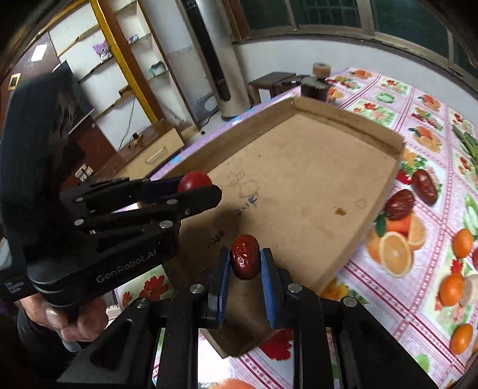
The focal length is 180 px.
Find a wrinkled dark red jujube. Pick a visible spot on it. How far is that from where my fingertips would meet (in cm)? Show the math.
Where the fingertips would meet: at (245, 256), depth: about 12.9 cm
Wrinkled dark red jujube: at (246, 256), depth: about 11.1 cm
Ahead = object depth - fingertip depth = 11.1 - 12.9 = -1.8 cm
Right of the fingertips: about 0.0 cm
Down from the fingertips: about -0.5 cm
Distance = sqrt(ahead^2 + right^2 + down^2) = sqrt((-1.8)^2 + 0.0^2 + (-0.5)^2) = 1.9 cm
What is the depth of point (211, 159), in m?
0.247
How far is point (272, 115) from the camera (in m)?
0.273
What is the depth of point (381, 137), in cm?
18.9
